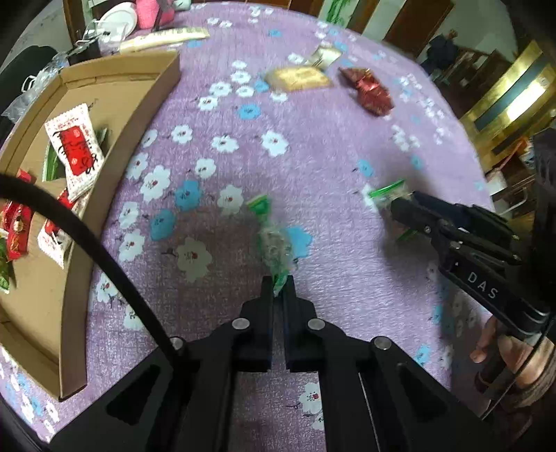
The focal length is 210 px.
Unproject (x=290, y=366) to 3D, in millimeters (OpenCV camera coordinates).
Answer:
(5, 49, 64)

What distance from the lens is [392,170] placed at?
18.8 cm

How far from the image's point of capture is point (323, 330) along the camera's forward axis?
0.072 meters

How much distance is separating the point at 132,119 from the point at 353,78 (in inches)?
9.76

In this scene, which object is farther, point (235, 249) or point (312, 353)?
point (235, 249)

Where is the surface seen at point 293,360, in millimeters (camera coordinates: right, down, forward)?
(6, 44, 62)

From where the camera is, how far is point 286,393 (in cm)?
10.7

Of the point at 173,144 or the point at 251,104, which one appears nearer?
the point at 173,144

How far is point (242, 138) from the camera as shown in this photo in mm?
160

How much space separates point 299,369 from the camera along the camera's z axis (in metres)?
0.065

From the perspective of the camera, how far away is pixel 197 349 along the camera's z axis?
0.199 ft

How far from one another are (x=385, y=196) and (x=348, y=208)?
0.045 metres

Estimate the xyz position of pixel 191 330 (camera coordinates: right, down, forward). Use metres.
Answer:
(-0.050, 0.060, 0.110)

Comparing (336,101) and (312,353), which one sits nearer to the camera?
(312,353)

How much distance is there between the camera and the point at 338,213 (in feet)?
0.512

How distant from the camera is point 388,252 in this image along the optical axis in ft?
0.508

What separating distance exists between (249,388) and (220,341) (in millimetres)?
71

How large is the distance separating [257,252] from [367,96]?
0.211 metres

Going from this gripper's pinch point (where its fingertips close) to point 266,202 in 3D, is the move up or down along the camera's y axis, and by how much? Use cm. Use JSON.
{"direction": "up", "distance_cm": 5.3}

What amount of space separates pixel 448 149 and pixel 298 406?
387 millimetres

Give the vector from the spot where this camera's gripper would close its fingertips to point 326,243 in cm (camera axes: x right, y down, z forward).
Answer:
(3.6, -2.5, 1.6)

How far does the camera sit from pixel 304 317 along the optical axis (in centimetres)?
8.2

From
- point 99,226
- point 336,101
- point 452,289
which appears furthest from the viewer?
point 336,101

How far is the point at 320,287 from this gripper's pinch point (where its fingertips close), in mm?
30

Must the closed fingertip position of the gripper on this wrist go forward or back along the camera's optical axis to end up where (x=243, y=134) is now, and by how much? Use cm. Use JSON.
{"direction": "forward", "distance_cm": 3.1}

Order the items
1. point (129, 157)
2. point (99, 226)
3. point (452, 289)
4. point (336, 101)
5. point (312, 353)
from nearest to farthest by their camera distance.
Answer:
point (312, 353), point (99, 226), point (129, 157), point (452, 289), point (336, 101)

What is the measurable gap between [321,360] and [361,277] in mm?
94
